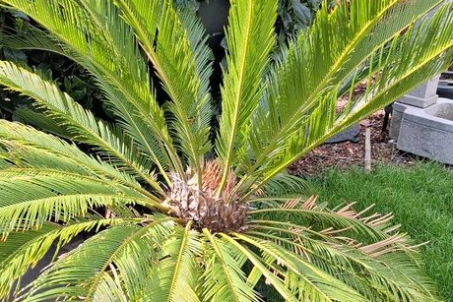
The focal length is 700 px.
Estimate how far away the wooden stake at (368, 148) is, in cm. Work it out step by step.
Endpoints: (367, 125), (367, 171)
Real size ≈ 30.3 cm
Size in pixels = 171 - 125 = 46 px
Depth = focal length × real size / size in pixels = 700 × 30.3 / 46 = 461.1 cm
